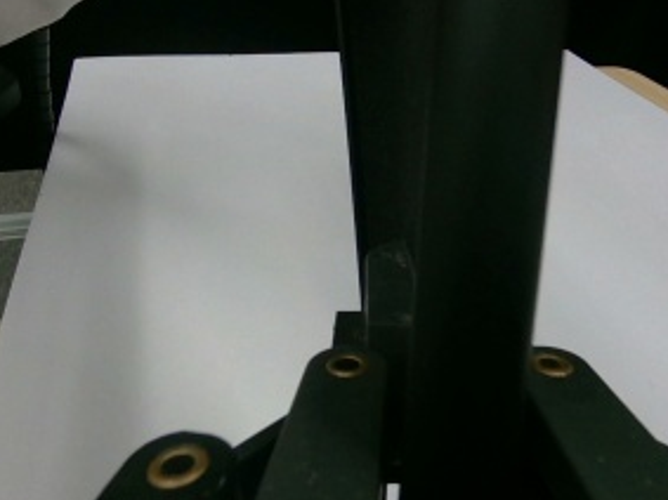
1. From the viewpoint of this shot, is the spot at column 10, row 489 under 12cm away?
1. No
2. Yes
1
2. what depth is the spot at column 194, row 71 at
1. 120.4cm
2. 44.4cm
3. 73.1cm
2
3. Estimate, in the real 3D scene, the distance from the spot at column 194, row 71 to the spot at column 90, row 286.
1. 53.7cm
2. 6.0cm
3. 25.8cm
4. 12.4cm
3
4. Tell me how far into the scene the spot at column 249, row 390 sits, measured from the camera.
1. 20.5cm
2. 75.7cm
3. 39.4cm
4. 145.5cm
1
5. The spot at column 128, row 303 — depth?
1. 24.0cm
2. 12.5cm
1
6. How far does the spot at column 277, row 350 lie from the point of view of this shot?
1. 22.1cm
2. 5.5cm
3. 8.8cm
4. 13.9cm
1
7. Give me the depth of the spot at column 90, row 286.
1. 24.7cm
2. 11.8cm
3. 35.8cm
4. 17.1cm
1
